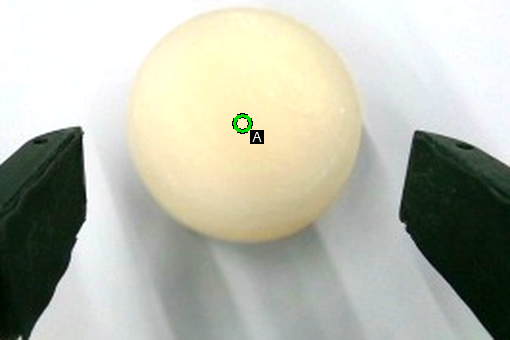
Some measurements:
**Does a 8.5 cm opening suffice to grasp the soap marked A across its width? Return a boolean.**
True

